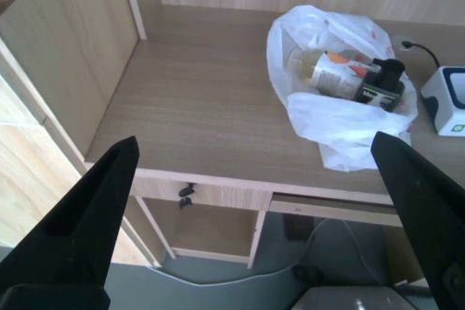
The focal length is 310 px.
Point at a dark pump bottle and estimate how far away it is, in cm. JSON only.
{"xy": [379, 92], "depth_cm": 47.4}
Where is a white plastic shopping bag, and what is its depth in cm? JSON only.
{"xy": [338, 122], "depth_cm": 41.0}
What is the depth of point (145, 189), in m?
0.59
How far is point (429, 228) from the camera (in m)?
0.09
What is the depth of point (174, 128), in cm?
54.9
